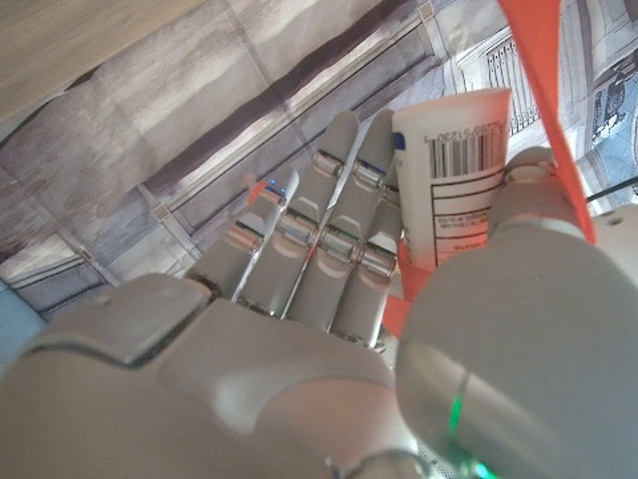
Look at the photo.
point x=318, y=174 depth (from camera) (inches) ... 4.7
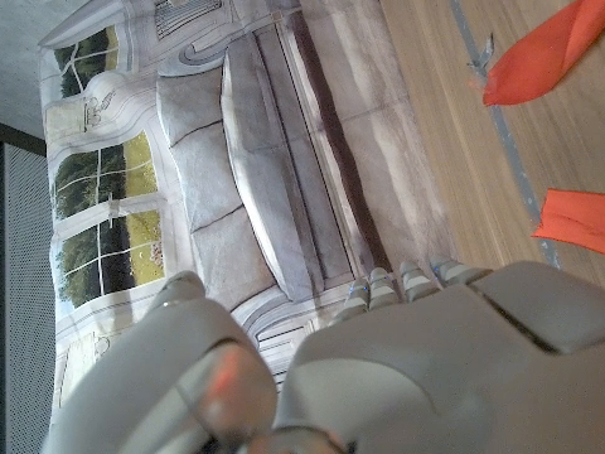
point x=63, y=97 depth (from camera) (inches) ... 32.3
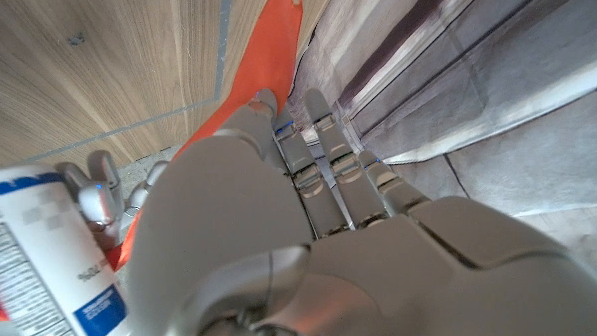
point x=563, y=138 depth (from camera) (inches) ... 11.5
